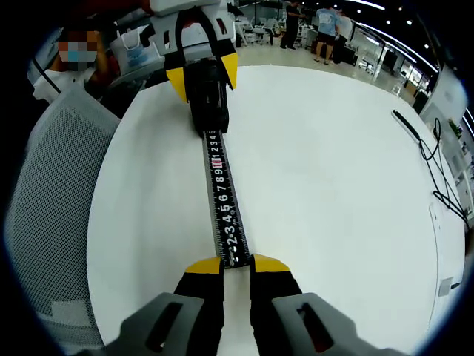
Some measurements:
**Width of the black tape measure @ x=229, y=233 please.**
about 2.5 centimeters

